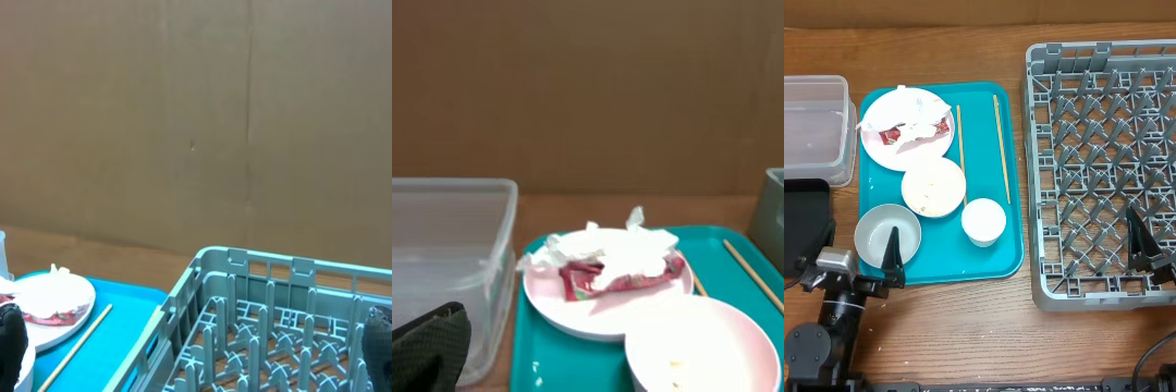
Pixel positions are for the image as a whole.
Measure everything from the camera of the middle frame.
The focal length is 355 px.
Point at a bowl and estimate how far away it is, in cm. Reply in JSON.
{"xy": [703, 347], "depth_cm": 32.5}
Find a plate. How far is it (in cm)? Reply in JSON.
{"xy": [605, 314], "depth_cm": 36.2}
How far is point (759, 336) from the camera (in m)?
0.30
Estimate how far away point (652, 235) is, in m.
0.42
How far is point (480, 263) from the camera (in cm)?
41.6
